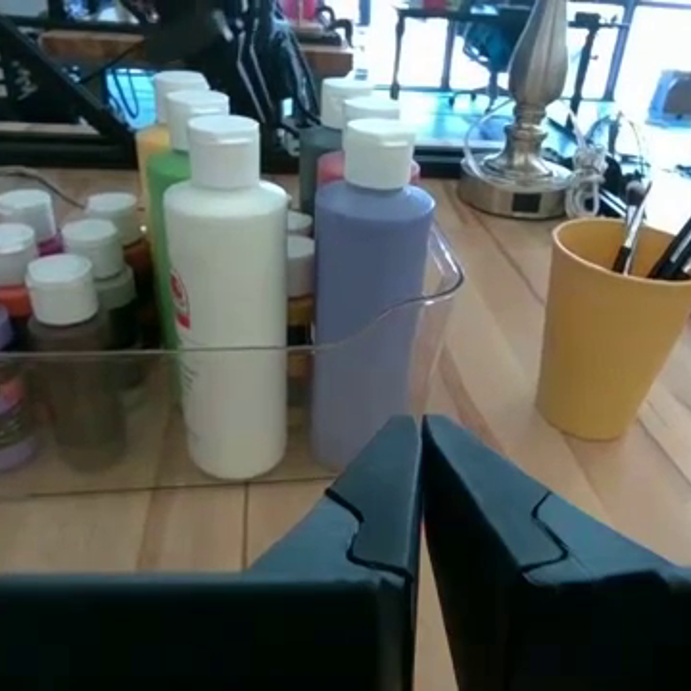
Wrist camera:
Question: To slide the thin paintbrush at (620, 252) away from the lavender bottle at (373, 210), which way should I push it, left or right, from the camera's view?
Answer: right

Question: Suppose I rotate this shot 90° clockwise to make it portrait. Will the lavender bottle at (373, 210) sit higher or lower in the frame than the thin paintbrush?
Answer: higher

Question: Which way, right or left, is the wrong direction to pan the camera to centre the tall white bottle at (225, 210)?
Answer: right

